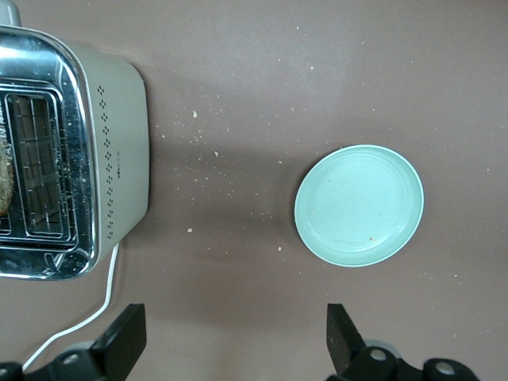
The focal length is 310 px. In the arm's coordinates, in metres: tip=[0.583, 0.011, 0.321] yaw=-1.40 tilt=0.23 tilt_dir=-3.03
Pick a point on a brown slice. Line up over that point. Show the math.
Brown slice: at (4, 181)
Spot straight below the gripper: (252, 168)
Gap right in the picture ~ -0.235 m
Gap up in the picture ~ 0.036 m, ignoring height (the point only appears below the landing spot because of the viewpoint)
Picture right, in the arm's axes = (cos(yaw), sin(yaw)) = (cos(-1.40), sin(-1.40)) = (0.170, -0.985)
Picture up, in the arm's axes = (-sin(yaw), cos(yaw)) = (0.985, 0.170)
Move = gap right * picture right + gap up * picture up = -0.235 * (0.170, -0.985) + 0.036 * (0.985, 0.170) = (-0.004, 0.238) m
New position = tip + move = (0.583, 0.011) + (-0.004, 0.238) = (0.579, 0.249) m
Distance to move = sqrt((-0.004)**2 + 0.238**2) = 0.238 m
Lined up to begin with (within 0.02 m)? 0.238 >= 0.02, so no
